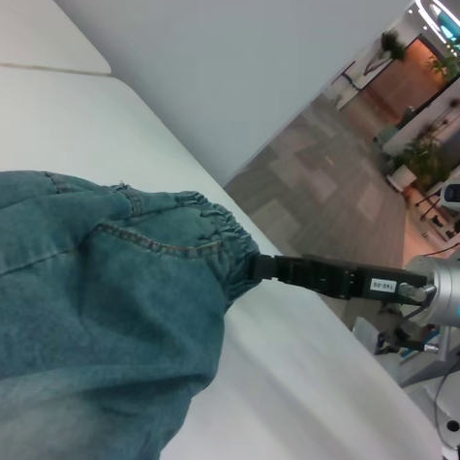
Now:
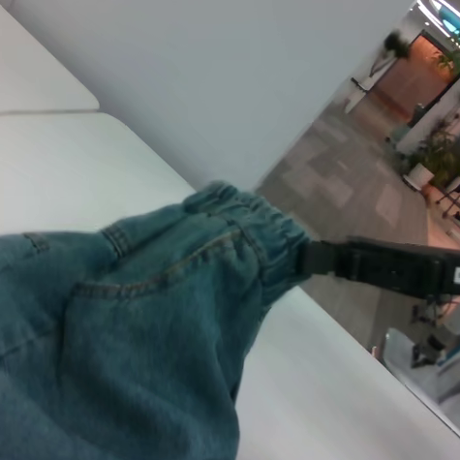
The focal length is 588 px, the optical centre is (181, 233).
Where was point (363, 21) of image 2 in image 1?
[361, 14]
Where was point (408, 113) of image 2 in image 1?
[397, 115]
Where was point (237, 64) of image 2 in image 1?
[243, 43]
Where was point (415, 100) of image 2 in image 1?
[406, 102]
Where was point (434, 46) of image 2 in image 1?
[430, 51]
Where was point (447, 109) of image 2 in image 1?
[436, 114]
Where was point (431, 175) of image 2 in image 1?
[414, 178]
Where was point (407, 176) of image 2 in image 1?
[390, 177]
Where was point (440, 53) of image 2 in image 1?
[434, 58]
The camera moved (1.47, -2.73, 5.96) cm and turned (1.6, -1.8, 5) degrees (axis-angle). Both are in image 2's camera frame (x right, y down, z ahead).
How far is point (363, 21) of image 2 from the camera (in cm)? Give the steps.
Match in image 1: (361, 14)
Lens distortion: small
Without the rotation = (361, 14) rotated by (-1.6, 1.8, -5) degrees = (360, 15)
Shift in y = 15 - 21 = -6 px, too small to triangulate
Depth by eye ≈ 60.4 cm
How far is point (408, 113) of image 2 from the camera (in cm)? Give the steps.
Match in image 1: (397, 115)
Lens distortion: small
Without the rotation = (397, 115) rotated by (-1.6, 1.8, -5) degrees = (406, 111)
Shift in x = 406 - 408 = -2 px, too small to triangulate
Depth by eye ≈ 674.3 cm
